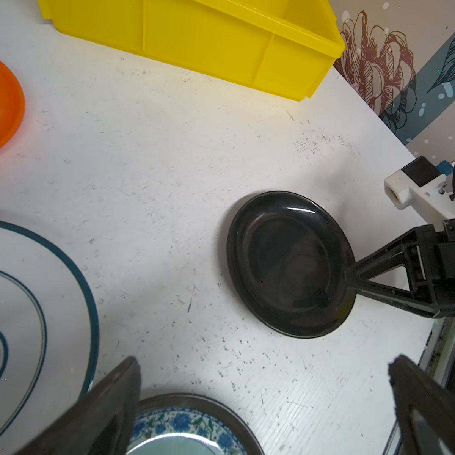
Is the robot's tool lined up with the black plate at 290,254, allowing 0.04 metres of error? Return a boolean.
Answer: false
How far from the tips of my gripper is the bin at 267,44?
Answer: 0.356 metres
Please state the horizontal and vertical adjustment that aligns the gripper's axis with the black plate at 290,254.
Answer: 0.029 metres to the right, 0.071 metres down
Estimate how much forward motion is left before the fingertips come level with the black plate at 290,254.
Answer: 0.176 metres
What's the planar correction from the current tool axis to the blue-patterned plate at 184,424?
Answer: 0.057 metres to the left, 0.113 metres down
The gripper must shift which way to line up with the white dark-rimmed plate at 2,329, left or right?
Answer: left
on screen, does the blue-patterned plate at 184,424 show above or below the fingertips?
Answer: below
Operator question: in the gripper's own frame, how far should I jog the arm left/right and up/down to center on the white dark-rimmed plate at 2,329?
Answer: 0.171 metres to the left, 0.045 metres down
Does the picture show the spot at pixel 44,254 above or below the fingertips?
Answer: above
